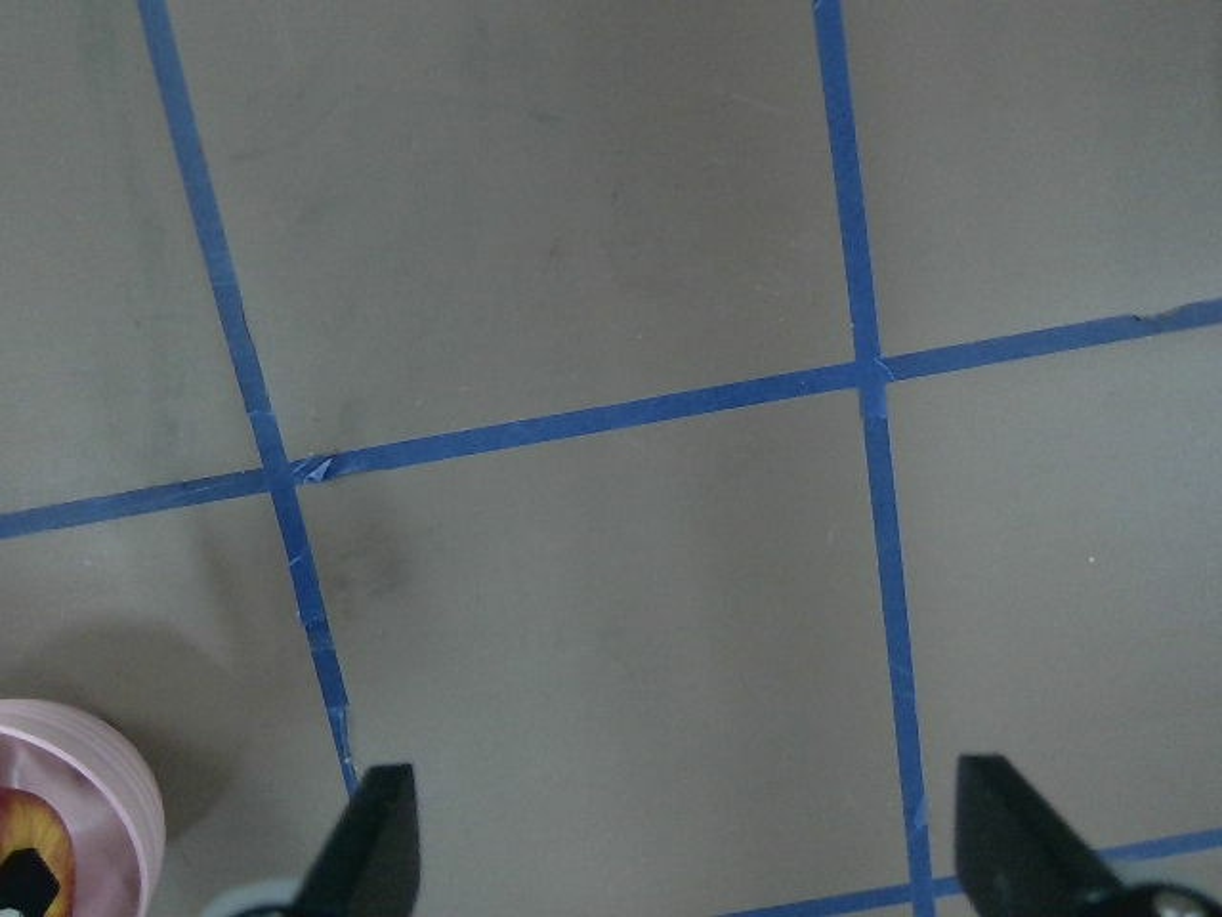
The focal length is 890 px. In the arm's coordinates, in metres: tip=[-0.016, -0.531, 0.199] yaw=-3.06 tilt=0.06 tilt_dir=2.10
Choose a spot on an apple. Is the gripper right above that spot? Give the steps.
Apple: at (31, 822)
Where the gripper would land: (636, 528)
Offset right in the image ≈ -0.220 m
Offset up in the image ≈ -0.089 m
Image right, in the arm's axes = (cos(yaw), sin(yaw)) = (cos(-3.06), sin(-3.06)) = (-0.997, -0.082)
Image up, in the arm's axes = (-sin(yaw), cos(yaw)) = (0.082, -0.997)
Move = offset right × image right + offset up × image up = -0.220 × (-0.997, -0.082) + (-0.089) × (0.082, -0.997) = (0.212, 0.107) m
New position = tip + move = (-0.016, -0.531) + (0.212, 0.107) = (0.196, -0.424) m
Length of the move = √(0.212² + 0.107²) = 0.237 m
Lined up (within 0.02 m)? 0.237 ≥ 0.02, so no
